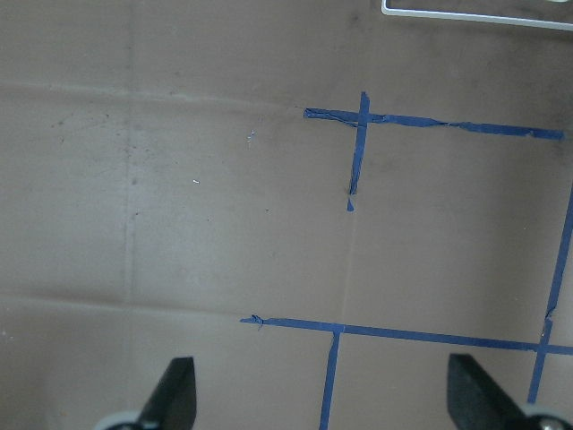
- Camera distance of the spot at column 169, row 253? A rough figure will do.
- 48cm or so.
- How far does the camera sit from the spot at column 345, row 257? A rough figure will do.
- About 47cm.
- Give me the range from the camera to the spot at column 298, row 279. A rough figure will do.
- Maybe 48cm.
